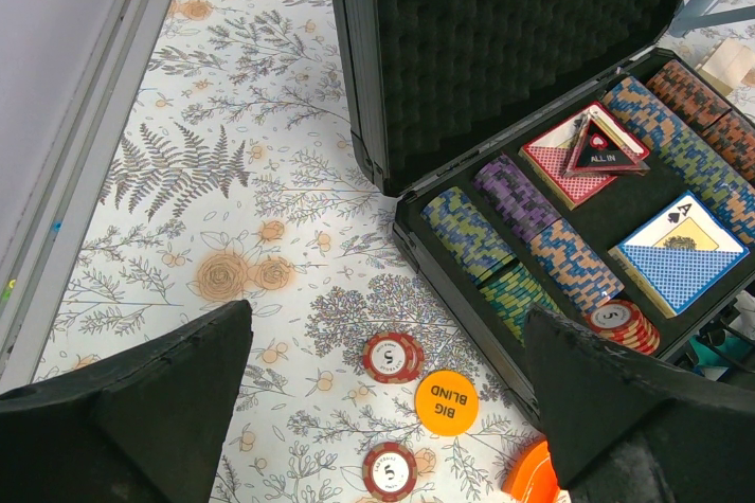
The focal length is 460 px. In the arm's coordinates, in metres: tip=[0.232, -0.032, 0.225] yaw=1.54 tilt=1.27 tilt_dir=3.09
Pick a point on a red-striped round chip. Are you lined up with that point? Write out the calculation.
Red-striped round chip: at (390, 463)
Spot straight below the gripper: (363, 386)
Gap right in the picture ≈ 0.021 m
Gap up in the picture ≈ -0.054 m
Picture right, in the arm's axes = (cos(yaw), sin(yaw)) = (cos(1.54), sin(1.54)) = (0.031, 1.000)
Picture up, in the arm's axes = (-sin(yaw), cos(yaw)) = (-1.000, 0.031)
Move = gap right · picture right + gap up · picture up = 0.021 · (0.031, 1.000) + (-0.054) · (-1.000, 0.031) = (0.055, 0.019) m
New position = tip + move = (0.232, -0.032) + (0.055, 0.019) = (0.287, -0.013) m
Distance to move = √(0.055² + 0.019²) = 0.058 m
Lined up (within 0.02 m)? 0.058 ≥ 0.02, so no
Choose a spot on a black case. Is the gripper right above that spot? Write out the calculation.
Black case: at (473, 68)
Spot straight below the gripper: (363, 386)
Gap right in the picture ≈ 0.071 m
Gap up in the picture ≈ 0.213 m
Picture right, in the arm's axes = (cos(yaw), sin(yaw)) = (cos(1.54), sin(1.54)) = (0.031, 1.000)
Picture up, in the arm's axes = (-sin(yaw), cos(yaw)) = (-1.000, 0.031)
Move = gap right · picture right + gap up · picture up = 0.071 · (0.031, 1.000) + 0.213 · (-1.000, 0.031) = (-0.211, 0.078) m
New position = tip + move = (0.232, -0.032) + (-0.211, 0.078) = (0.021, 0.046) m
Distance to move = √((-0.211)² + 0.078²) = 0.225 m
Lined up (within 0.02 m)? 0.225 ≥ 0.02, so no
